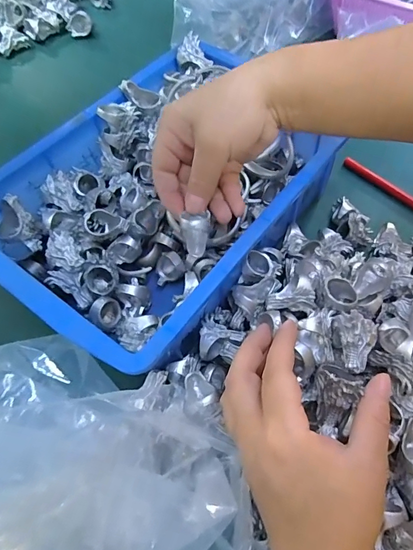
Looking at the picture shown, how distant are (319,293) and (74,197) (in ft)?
0.761

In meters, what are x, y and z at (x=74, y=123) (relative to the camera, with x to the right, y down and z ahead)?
(-0.114, -0.137, 0.371)

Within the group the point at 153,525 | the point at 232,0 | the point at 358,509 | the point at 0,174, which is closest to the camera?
the point at 358,509

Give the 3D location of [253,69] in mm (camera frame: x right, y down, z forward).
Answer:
(35, -141, 259)

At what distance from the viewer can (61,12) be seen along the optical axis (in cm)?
56.4

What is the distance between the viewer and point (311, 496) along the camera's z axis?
0.186 metres

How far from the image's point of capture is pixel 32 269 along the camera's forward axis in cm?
35.8

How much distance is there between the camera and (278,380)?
22.0 centimetres

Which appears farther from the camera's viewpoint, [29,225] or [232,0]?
[232,0]

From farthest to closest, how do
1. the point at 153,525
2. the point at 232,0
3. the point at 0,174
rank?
the point at 232,0 → the point at 0,174 → the point at 153,525

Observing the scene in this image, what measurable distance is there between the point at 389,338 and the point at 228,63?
0.314 meters

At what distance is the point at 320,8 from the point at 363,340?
47.8cm

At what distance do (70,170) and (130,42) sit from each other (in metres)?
0.302

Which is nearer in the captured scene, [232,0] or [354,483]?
[354,483]

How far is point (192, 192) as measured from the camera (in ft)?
0.954

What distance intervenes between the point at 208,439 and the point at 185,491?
0.035m

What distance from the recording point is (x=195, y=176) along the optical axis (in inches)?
11.18

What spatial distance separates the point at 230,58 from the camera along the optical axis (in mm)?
396

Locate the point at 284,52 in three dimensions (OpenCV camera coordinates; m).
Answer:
(0.056, -0.155, 0.260)

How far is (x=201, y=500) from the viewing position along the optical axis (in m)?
0.244

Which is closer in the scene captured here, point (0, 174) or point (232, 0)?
point (0, 174)

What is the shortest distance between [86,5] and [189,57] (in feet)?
1.047

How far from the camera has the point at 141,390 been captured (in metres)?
0.286
